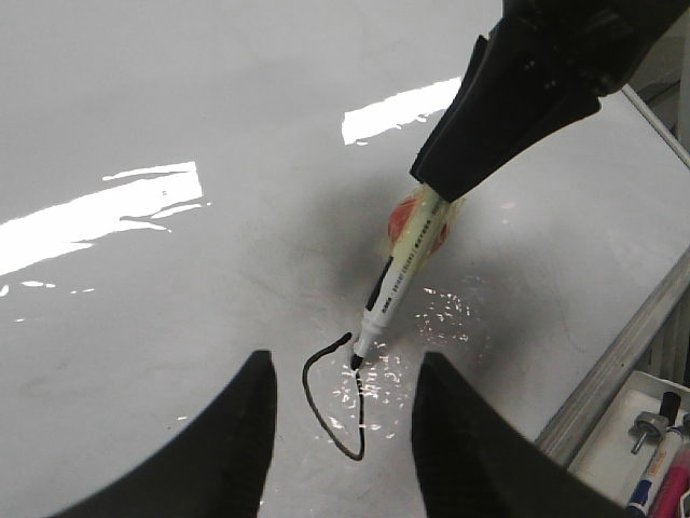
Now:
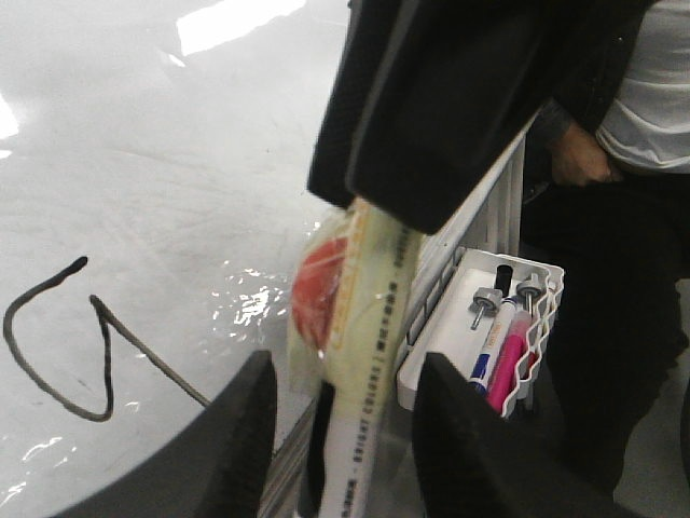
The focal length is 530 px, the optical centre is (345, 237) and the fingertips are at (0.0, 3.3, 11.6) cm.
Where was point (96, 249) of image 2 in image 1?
[356, 328]
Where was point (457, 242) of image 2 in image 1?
[633, 365]
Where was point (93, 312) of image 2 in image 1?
[353, 375]
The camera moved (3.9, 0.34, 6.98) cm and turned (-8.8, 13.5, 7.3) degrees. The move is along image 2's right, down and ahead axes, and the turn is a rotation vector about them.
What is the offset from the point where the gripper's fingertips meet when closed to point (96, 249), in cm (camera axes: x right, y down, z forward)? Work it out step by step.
Same point in image 1: (356, 328)
Lens distortion: small
With the camera's turn undone = (356, 328) rotated by (8.8, -13.5, -7.3) degrees = (237, 252)
Disparity in x = 237 - 96 = 141 px
Pixels from centre = 237 - 345 = -108 px
Depth = (focal length * move right - pixels from centre * move ahead) / disparity = (530 * 3.9 - (-108) * 6.98) / 141 = (2067 - (-753.84)) / 141 = 2820.84 / 141 = 20.0 cm
Right of the camera = (x - centre x) * depth / focal length = (96 - 345) * 20.0 / 530 = -9.4 cm
Down from the camera = (y - centre y) * depth / focal length = (249 - 237) * 20.0 / 530 = 0.5 cm
From the fingertips = (right, down, depth) - fingertips = (-9.4, 0.5, 20.0) - (0.0, 3.3, 11.6) = (-9.4, -2.8, 8.4) cm
Between the fingers? no
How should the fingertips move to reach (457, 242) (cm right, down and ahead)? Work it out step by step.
Same point in image 1: (633, 365)
Lens distortion: small, but the shift is too small to rely on once the turn is undone
Depth by eye: about 34.0 cm
Right of the camera = (x - centre x) * depth / focal length = (457 - 345) * 34.0 / 530 = 7.2 cm
Down from the camera = (y - centre y) * depth / focal length = (242 - 237) * 34.0 / 530 = 0.3 cm
From the fingertips = (right, down, depth) - fingertips = (7.2, 0.3, 34.0) - (0.0, 3.3, 11.6) = (7.2, -3.0, 22.4) cm
Between the fingers? no
